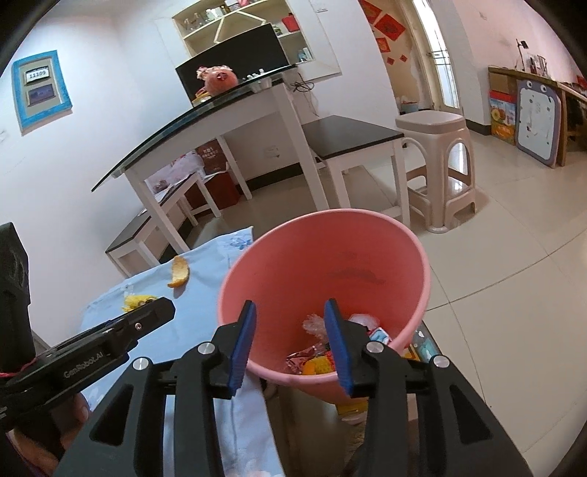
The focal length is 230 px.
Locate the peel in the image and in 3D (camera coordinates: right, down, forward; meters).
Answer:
[179, 272], at (-0.204, 0.043, 0.371)

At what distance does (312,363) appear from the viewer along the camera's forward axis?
0.290m

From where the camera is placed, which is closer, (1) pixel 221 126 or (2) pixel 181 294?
(2) pixel 181 294

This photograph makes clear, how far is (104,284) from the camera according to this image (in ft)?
2.944

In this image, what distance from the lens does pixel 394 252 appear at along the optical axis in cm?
25.1

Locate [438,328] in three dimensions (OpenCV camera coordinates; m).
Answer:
(0.450, 0.243, 0.557)

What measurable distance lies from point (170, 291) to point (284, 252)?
218 mm

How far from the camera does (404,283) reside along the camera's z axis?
0.244 meters

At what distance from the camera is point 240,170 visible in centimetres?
183.0

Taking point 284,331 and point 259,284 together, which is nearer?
point 259,284

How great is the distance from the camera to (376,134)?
2.314 ft

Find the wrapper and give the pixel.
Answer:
[138,302]

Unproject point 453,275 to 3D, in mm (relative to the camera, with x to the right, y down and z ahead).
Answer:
(583, 96, 660)

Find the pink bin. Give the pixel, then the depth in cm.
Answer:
(404, 257), 23.2 cm

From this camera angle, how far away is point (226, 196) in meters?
1.806

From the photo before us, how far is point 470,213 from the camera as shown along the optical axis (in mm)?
825

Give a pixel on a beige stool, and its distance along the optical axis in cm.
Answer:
[437, 165], 68.7 cm

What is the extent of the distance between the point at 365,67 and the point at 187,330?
1.934 m

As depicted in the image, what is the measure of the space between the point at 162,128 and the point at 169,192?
37.28 inches

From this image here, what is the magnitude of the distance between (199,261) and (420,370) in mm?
370

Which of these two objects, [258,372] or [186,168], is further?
[186,168]
